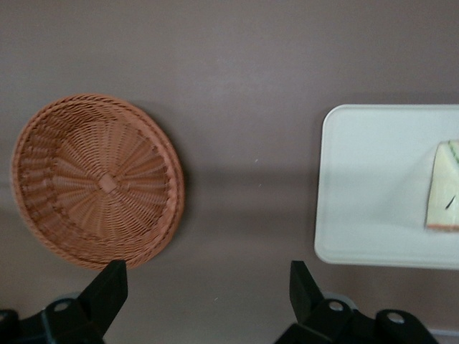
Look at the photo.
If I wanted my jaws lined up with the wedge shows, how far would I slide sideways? Right: 345mm
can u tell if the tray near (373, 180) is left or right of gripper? Right
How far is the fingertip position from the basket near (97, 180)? 397mm
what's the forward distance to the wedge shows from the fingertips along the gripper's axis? 265mm
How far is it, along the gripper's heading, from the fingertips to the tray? 294mm
